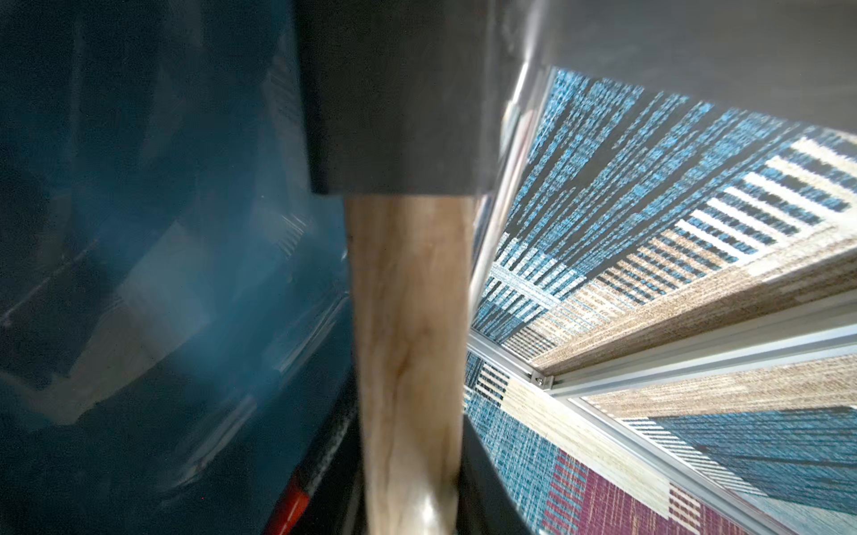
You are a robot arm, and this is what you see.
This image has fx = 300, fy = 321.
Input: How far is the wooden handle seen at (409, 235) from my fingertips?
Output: 0.070 metres
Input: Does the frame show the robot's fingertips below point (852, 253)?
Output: yes
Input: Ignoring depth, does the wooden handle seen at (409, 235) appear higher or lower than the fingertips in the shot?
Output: higher
